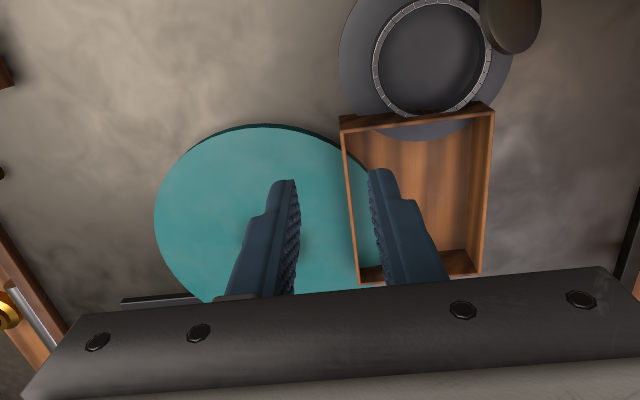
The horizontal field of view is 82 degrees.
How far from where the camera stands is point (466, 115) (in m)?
0.402

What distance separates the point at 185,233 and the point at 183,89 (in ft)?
0.653

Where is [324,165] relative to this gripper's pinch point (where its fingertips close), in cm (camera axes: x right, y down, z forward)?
(0.0, -4.1, 30.7)

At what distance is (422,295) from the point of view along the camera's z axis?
2.86 inches

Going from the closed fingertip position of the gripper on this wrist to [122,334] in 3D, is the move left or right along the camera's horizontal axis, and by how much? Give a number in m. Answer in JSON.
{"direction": "left", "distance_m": 0.046}

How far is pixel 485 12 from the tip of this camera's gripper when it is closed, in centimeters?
30.8

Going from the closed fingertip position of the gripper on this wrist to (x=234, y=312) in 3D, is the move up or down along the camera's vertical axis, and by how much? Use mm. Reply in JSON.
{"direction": "down", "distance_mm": 26}

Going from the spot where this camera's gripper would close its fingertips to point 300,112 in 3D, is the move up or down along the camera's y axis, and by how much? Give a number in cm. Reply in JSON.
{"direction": "up", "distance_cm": 10.7}

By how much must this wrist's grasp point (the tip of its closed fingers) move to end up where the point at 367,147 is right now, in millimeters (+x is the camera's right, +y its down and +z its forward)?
(56, -66, 318)

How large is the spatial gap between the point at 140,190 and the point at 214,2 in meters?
0.273

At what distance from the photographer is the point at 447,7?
392 mm

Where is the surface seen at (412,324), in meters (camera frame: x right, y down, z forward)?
(0.017, 0.022, 0.067)

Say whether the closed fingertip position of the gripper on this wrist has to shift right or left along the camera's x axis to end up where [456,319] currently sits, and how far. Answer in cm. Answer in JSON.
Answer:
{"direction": "right", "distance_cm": 1.9}

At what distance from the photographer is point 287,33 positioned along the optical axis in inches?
16.60

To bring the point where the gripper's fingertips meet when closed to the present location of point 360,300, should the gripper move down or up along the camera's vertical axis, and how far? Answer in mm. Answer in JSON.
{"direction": "down", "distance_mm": 23}

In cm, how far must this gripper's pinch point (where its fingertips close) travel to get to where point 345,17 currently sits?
32.0

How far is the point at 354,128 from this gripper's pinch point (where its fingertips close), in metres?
0.263

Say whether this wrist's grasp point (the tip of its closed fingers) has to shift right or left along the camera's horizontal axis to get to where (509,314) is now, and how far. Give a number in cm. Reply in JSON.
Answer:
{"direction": "right", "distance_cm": 2.8}

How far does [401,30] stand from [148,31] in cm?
28.7

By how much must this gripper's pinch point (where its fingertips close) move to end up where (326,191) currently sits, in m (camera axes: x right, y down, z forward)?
(0.003, -0.009, 0.325)
